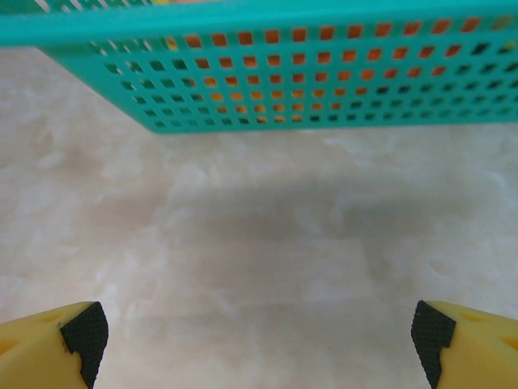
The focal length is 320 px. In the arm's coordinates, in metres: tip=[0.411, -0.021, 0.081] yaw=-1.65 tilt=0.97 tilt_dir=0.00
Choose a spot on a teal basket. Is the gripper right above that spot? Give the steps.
Teal basket: at (231, 65)
Going straight down, the gripper lands at: (276, 341)
Gap right in the picture ≈ -0.013 m
Gap up in the picture ≈ 0.108 m
Picture right, in the arm's axes = (cos(yaw), sin(yaw)) = (cos(-1.65), sin(-1.65)) = (-0.079, -0.997)
Picture up, in the arm's axes = (-sin(yaw), cos(yaw)) = (0.997, -0.079)
Move = gap right × picture right + gap up × picture up = -0.013 × (-0.079, -0.997) + 0.108 × (0.997, -0.079) = (0.109, 0.004) m
Target = tip + move = (0.411, -0.021) + (0.109, 0.004) = (0.520, -0.017) m
Distance to move = √(0.109² + 0.004²) = 0.109 m
Lined up (within 0.02 m)? 0.109 ≥ 0.02, so no
